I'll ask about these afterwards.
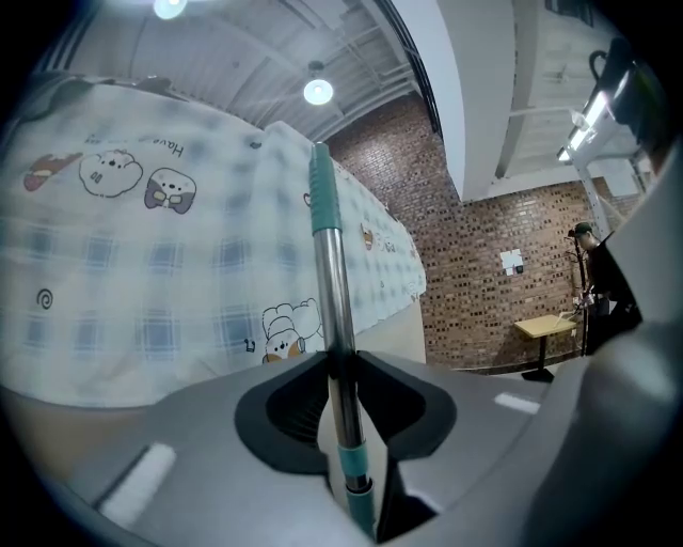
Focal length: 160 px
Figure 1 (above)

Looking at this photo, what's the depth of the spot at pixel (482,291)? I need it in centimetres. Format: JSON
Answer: {"value_cm": 175}
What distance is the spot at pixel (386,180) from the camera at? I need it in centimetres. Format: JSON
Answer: {"value_cm": 258}
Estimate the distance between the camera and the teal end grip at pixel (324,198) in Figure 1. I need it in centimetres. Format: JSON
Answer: {"value_cm": 12}
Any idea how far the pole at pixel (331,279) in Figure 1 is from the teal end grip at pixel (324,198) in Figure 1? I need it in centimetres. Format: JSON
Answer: {"value_cm": 7}
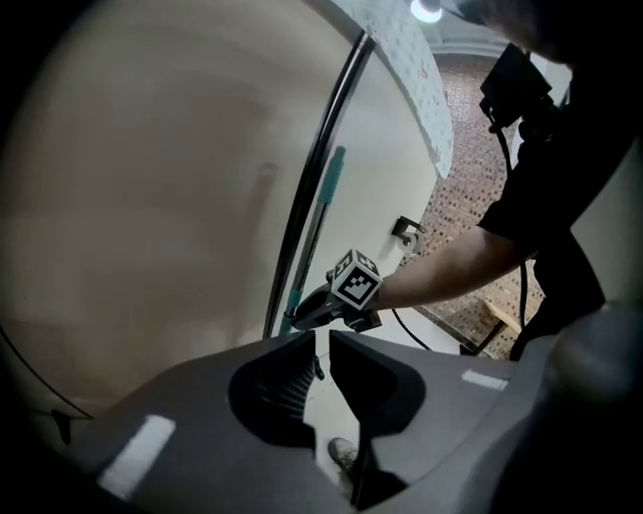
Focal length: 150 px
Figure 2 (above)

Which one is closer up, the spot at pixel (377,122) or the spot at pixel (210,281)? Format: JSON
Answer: {"value": "spot at pixel (210,281)"}
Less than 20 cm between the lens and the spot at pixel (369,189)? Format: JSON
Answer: {"value": false}
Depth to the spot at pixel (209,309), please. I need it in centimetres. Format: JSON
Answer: {"value_cm": 29}
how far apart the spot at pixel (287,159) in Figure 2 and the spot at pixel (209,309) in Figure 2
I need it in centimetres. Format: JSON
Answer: {"value_cm": 36}
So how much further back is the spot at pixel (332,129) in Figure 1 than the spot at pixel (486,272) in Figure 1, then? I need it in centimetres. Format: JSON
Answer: {"value_cm": 147}
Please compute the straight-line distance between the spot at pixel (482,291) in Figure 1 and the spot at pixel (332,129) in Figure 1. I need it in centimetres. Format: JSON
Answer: {"value_cm": 458}
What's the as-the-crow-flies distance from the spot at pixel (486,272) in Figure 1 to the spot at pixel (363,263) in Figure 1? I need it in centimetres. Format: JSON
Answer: {"value_cm": 235}
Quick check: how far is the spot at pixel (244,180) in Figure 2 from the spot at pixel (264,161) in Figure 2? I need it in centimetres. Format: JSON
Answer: {"value_cm": 5}
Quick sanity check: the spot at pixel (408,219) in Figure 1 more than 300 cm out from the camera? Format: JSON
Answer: {"value": false}
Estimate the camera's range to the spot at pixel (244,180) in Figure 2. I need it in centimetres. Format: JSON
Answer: {"value_cm": 23}
